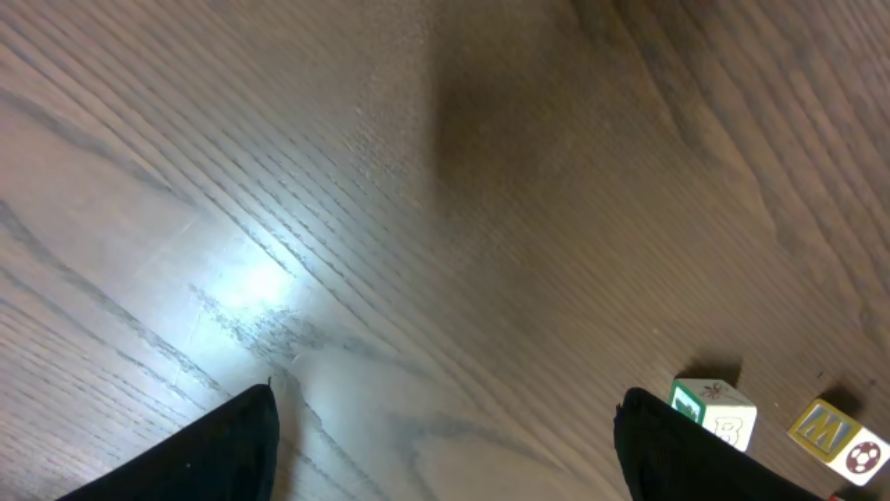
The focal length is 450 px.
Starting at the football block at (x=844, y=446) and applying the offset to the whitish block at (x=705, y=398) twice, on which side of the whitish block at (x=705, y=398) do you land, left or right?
left
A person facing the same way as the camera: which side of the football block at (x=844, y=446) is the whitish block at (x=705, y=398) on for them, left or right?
left
